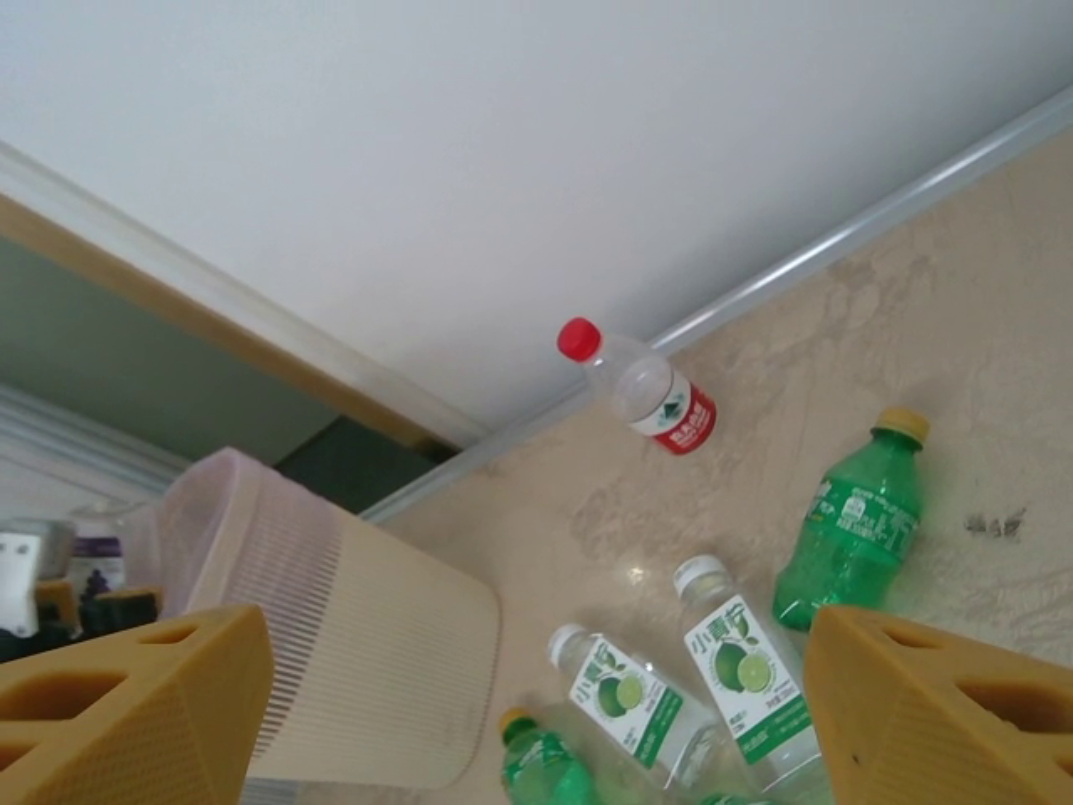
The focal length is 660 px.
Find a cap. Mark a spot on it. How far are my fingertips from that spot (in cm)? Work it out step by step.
Where the fingertips would meet: pixel (537, 636), depth: about 9.4 cm
Cap: pixel (579, 336), depth: about 49.4 cm
Ahead = object depth - fingertip depth = 49.4 - 9.4 = 40.0 cm
Right of the fingertips: about 3.4 cm
Down from the fingertips: about -8.0 cm
Straight-line distance = sqrt(ahead^2 + right^2 + down^2) = sqrt(40.0^2 + 3.4^2 + (-8.0)^2) = 40.9 cm
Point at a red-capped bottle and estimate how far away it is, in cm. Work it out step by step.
Location: (649, 394)
Edges: (612, 409), (658, 356)
Size in pixels = sqrt((658 - 612)^2 + (409 - 356)^2) = 70 px
True size: about 5.6 cm
Depth = focal length * true size / size in pixels = 660 * 5.6 / 70 = 52.8 cm
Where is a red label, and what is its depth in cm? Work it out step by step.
Location: (694, 428)
Edges: (671, 450), (708, 398)
Size in pixels = sqrt((708 - 671)^2 + (450 - 398)^2) = 64 px
True size: about 5.4 cm
Depth = focal length * true size / size in pixels = 660 * 5.4 / 64 = 55.7 cm
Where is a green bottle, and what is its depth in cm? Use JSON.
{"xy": [862, 519], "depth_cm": 39.5}
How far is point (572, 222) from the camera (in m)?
0.672
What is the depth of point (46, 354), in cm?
250.7
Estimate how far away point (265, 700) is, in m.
0.096
